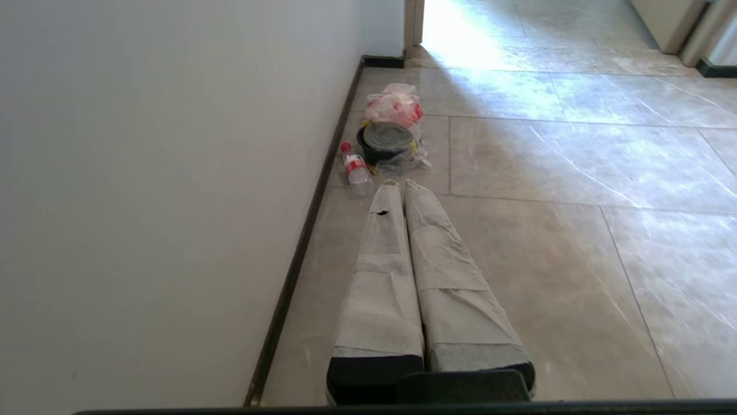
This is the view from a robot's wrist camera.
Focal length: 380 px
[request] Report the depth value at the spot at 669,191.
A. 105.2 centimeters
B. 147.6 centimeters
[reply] A
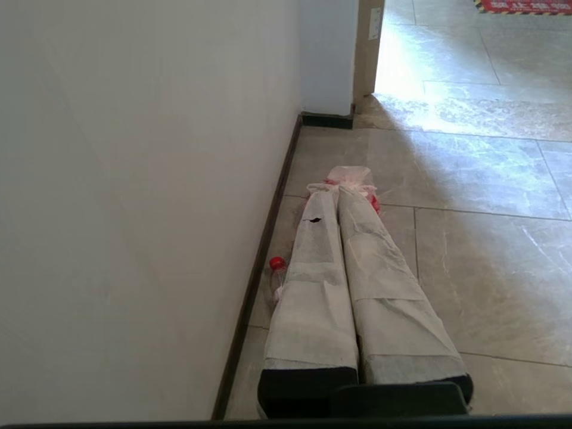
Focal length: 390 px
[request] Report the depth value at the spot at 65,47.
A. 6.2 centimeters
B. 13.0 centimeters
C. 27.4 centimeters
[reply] C
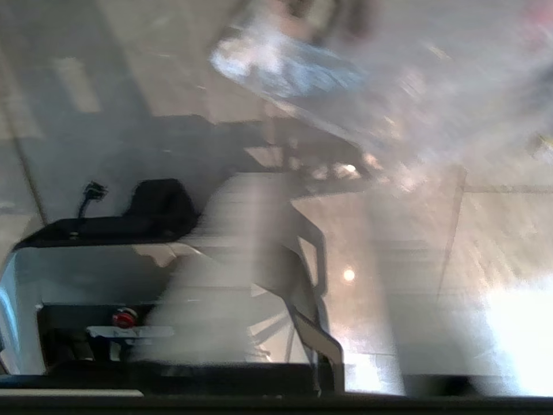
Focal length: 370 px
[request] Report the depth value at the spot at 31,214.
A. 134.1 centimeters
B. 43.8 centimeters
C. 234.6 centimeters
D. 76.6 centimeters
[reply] D
